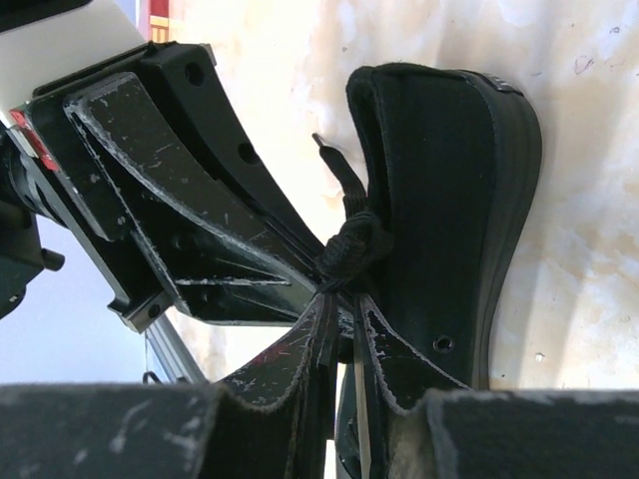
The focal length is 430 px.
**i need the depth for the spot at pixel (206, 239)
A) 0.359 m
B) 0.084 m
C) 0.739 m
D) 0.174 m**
D

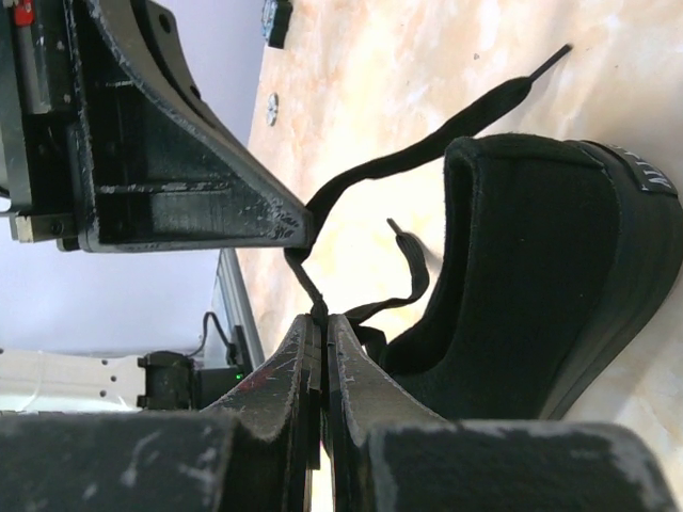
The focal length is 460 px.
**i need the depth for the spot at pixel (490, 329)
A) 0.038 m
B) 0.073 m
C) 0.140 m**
C

